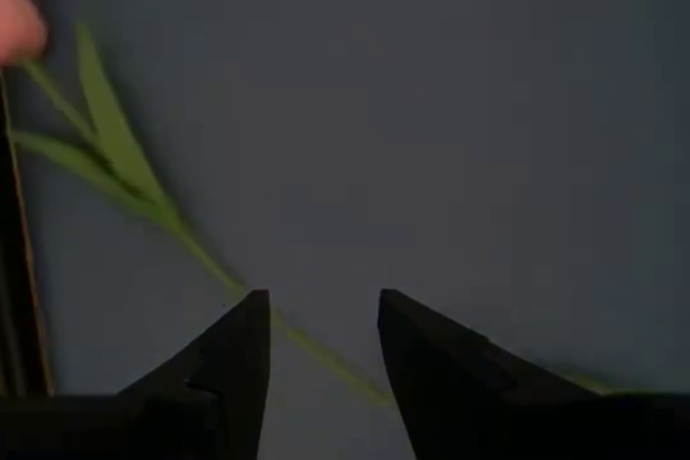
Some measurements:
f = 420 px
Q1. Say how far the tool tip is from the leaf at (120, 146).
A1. Roughly 16.4 cm

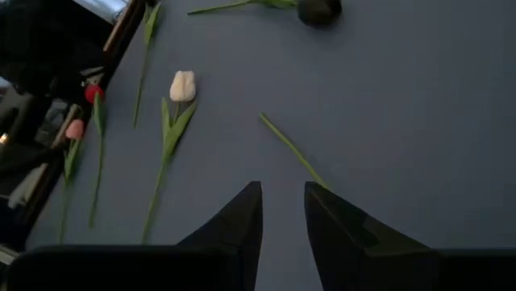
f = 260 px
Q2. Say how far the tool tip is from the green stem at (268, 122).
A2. Roughly 17.2 cm

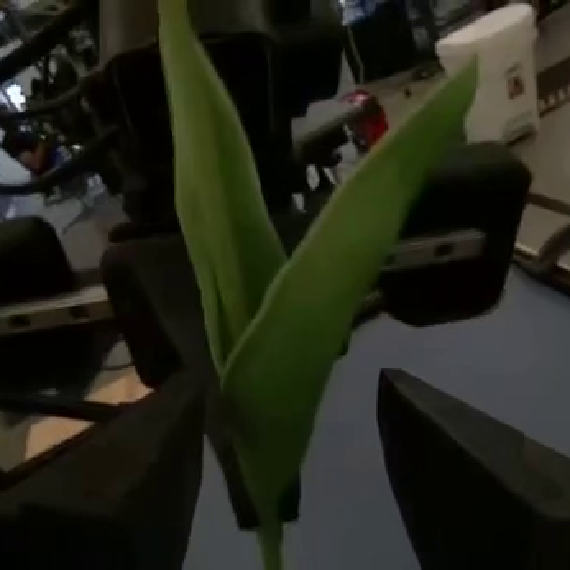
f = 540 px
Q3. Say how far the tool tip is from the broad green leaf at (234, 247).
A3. Roughly 3.2 cm

